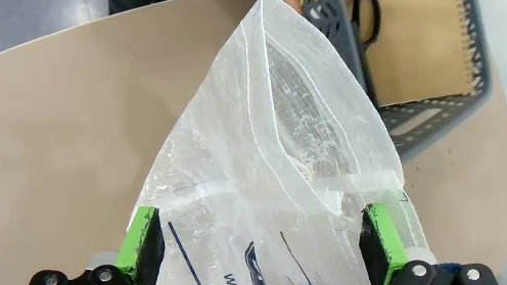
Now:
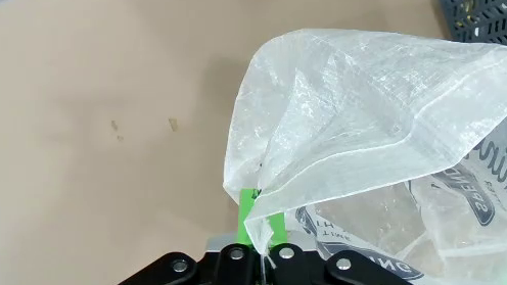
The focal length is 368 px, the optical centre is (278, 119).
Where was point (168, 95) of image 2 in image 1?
out of view
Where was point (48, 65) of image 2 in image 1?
out of view
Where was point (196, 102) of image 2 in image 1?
[9, 250]
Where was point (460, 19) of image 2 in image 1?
hidden
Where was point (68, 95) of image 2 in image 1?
out of view
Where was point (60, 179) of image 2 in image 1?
out of view
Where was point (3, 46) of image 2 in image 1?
out of view
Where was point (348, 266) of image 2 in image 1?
on the gripper
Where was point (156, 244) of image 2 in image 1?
out of view
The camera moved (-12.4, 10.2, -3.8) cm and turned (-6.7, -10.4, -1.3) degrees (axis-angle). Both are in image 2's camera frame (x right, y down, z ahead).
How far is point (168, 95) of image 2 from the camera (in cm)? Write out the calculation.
In image 1: out of view, so can't triangulate
Estimated depth ≈ 36.0 cm
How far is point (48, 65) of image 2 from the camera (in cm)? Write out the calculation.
In image 1: out of view, so can't triangulate
Estimated depth ≈ 32.8 cm
